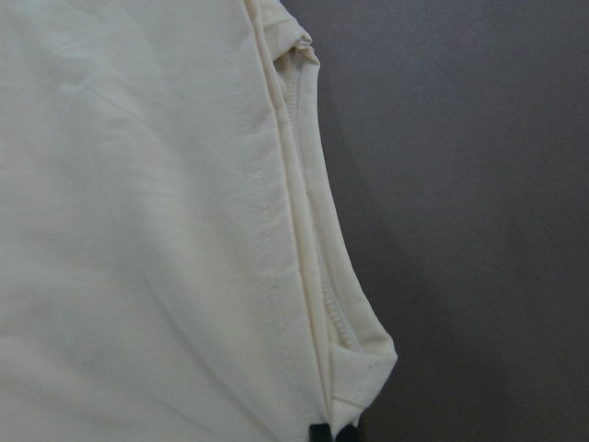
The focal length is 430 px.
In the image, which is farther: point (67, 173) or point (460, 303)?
point (67, 173)

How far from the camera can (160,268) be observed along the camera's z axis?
0.226m

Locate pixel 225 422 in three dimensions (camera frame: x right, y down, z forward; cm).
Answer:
(-3.4, 9.7, 20.5)

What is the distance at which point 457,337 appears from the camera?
0.208 m

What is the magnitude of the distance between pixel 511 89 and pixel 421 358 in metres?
0.149

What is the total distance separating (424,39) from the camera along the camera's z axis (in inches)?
9.39

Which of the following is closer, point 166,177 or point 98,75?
point 166,177

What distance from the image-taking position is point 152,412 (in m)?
0.221

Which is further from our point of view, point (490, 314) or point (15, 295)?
point (15, 295)

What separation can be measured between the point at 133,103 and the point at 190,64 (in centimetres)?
4.0

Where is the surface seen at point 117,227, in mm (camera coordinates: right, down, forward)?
(-99, 5, 236)

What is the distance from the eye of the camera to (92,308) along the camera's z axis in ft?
0.779

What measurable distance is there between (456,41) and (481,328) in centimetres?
15.4

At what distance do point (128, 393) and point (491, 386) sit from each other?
184 mm

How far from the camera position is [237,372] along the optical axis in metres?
0.201

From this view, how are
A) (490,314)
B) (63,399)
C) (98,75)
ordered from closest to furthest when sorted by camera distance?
(490,314) → (63,399) → (98,75)

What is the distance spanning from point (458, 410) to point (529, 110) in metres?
0.156

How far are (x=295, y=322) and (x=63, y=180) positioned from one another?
163 millimetres

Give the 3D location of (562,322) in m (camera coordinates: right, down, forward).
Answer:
(0.128, 0.049, 0.203)

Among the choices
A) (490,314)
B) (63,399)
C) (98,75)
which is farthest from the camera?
(98,75)

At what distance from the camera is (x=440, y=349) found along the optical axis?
0.208 meters

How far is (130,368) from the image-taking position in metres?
0.228

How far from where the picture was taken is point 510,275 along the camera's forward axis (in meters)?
0.210
